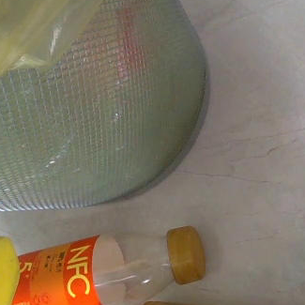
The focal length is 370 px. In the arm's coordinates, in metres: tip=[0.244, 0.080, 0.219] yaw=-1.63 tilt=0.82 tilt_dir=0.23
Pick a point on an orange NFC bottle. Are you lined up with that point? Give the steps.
Orange NFC bottle: pixel (76, 287)
Going straight down, the gripper lands at: (278, 241)
Gap right in the picture ≈ -0.140 m
Gap up in the picture ≈ -0.029 m
Picture right, in the arm's axes = (cos(yaw), sin(yaw)) = (cos(-1.63), sin(-1.63)) = (-0.059, -0.998)
Picture up, in the arm's axes = (-sin(yaw), cos(yaw)) = (0.998, -0.059)
Move = gap right × picture right + gap up × picture up = -0.140 × (-0.059, -0.998) + (-0.029) × (0.998, -0.059) = (-0.021, 0.141) m
Target = tip + move = (0.244, 0.080) + (-0.021, 0.141) = (0.223, 0.221) m
Distance to move = √((-0.021)² + 0.141²) = 0.143 m
Lined up (within 0.02 m)? 0.143 ≥ 0.02, so no
